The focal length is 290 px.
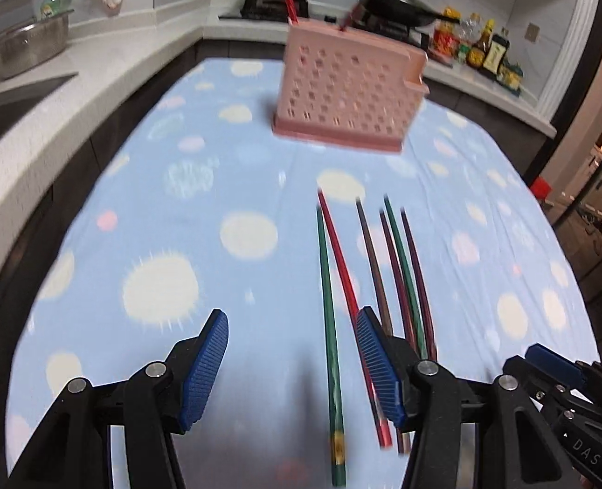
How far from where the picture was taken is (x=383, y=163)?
0.349m

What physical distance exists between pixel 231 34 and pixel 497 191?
0.704m

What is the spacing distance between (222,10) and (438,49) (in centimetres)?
89.8

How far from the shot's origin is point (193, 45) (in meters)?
0.578

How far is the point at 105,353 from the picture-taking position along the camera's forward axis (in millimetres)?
154

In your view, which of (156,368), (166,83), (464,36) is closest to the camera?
(156,368)

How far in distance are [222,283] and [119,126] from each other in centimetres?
32.4

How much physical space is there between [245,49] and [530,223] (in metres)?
0.763

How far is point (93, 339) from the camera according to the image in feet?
0.514

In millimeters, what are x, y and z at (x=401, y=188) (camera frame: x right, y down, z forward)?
(121, -67, 324)

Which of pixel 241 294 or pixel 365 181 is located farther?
pixel 365 181

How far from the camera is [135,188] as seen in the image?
24.3cm

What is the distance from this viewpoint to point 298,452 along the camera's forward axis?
0.145m

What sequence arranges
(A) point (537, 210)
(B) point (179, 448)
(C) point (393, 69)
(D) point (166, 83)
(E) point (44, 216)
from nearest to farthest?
1. (B) point (179, 448)
2. (E) point (44, 216)
3. (C) point (393, 69)
4. (A) point (537, 210)
5. (D) point (166, 83)

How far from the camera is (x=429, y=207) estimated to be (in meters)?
0.312

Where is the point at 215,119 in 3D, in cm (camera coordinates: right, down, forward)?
(-11.1, -16.4, 33.8)

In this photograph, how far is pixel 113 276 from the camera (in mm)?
189

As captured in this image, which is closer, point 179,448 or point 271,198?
point 179,448

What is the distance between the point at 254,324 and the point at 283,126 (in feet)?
0.818

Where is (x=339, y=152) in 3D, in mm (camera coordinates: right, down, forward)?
(49, -115, 344)

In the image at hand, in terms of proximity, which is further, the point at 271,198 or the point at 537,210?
the point at 537,210

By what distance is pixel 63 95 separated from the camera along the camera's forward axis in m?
0.246

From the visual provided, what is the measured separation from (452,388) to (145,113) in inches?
20.74
